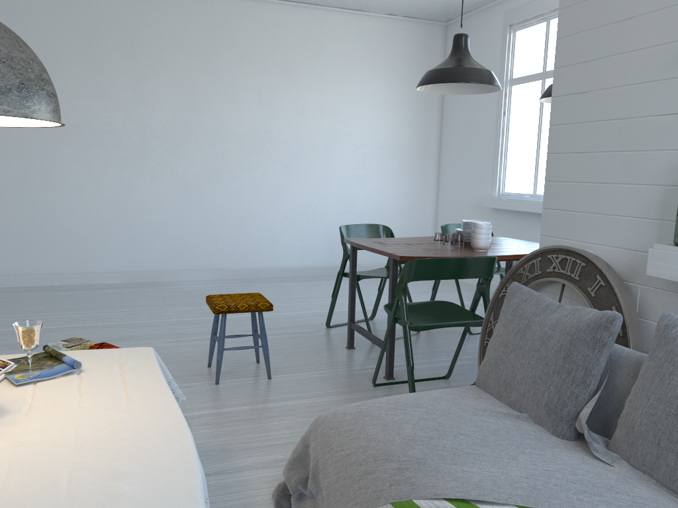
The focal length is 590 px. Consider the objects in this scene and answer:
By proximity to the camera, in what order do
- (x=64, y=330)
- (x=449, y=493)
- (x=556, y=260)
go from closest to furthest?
(x=449, y=493) < (x=556, y=260) < (x=64, y=330)

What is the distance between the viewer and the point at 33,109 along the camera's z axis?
1.54m

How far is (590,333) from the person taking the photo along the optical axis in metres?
2.18

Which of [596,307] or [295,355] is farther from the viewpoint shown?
[295,355]

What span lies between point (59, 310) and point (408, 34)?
19.3 ft

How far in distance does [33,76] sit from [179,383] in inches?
112

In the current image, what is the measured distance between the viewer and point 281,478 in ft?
9.33

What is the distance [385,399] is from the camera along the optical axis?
8.19ft

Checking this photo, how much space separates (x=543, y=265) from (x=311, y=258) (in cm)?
545

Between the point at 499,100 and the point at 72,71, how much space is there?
5.20m

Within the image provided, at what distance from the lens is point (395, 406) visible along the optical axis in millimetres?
2397

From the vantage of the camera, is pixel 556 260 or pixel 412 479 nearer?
pixel 412 479

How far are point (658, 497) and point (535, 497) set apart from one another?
0.38 metres

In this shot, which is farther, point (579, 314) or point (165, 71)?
point (165, 71)

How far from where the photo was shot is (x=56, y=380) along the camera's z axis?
211 centimetres

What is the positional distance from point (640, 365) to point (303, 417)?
2.03 m

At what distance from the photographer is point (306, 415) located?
3.59 m

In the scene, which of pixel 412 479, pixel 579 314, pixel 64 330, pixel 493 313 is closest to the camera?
pixel 412 479

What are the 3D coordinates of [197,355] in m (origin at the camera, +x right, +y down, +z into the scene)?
(-1.13, 0.73, 4.68)

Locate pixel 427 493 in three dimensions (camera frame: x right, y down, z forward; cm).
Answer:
(27, 71, 182)

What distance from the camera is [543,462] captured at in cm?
194

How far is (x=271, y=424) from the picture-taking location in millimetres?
3438

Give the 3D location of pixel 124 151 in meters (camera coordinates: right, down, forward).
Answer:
(-2.66, -1.41, 7.30)
